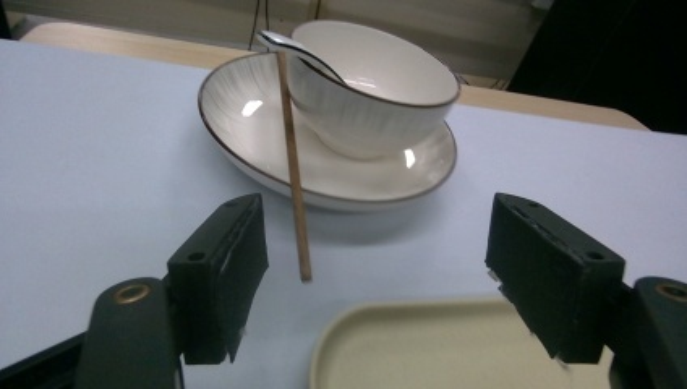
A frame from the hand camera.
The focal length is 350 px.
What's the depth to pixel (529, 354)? The camera is 17.8 cm from pixel (529, 354).
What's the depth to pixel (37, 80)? The camera is 24.4 cm from pixel (37, 80).
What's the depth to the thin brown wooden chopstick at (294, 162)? The camera is 18.9 cm from the thin brown wooden chopstick at (294, 162).
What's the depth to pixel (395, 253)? The camera is 21.0 cm from pixel (395, 253).
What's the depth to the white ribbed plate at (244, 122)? The camera is 25.3 cm from the white ribbed plate at (244, 122).
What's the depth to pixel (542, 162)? The camera is 33.3 cm from pixel (542, 162).
